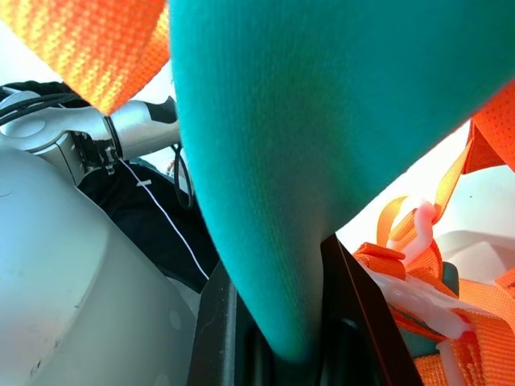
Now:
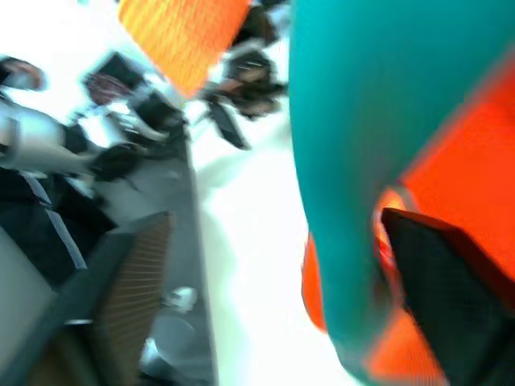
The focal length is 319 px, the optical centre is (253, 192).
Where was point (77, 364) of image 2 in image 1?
on the gripper
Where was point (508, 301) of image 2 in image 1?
on the gripper
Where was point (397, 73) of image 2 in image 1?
moved
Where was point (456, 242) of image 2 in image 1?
on the gripper
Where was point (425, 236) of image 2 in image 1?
on the gripper
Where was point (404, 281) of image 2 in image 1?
on the gripper
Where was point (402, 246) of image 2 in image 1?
on the gripper
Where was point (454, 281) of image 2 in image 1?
on the gripper
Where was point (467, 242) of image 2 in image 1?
on the gripper
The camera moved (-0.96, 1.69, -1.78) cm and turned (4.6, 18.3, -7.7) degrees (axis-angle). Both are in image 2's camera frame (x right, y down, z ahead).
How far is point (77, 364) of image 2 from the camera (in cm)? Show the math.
Same point in image 1: it moves with the camera, so can't triangulate
Depth ≈ 5.7 cm
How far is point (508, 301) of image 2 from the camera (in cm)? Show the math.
Same point in image 1: it moves with the camera, so can't triangulate
Depth ≈ 5.7 cm
